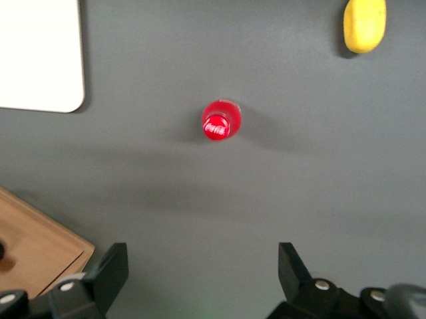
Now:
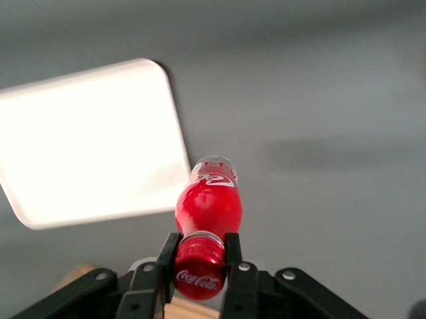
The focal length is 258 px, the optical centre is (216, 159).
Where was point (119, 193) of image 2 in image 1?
[6, 81]
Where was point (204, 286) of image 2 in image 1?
moved
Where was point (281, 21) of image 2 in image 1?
out of view
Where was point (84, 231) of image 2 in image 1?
out of view
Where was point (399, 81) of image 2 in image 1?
[305, 31]
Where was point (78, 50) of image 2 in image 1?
out of view
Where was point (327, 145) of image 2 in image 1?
[226, 82]
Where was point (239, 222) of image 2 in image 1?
moved
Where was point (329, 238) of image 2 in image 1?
[213, 185]
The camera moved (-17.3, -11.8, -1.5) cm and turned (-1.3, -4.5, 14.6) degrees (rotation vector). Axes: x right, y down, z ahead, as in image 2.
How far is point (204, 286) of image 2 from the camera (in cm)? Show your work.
In image 1: it moved, so can't triangulate
Depth ~ 11.6 cm
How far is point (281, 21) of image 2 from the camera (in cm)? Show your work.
In image 1: out of view, so can't triangulate
Depth ~ 38.2 cm
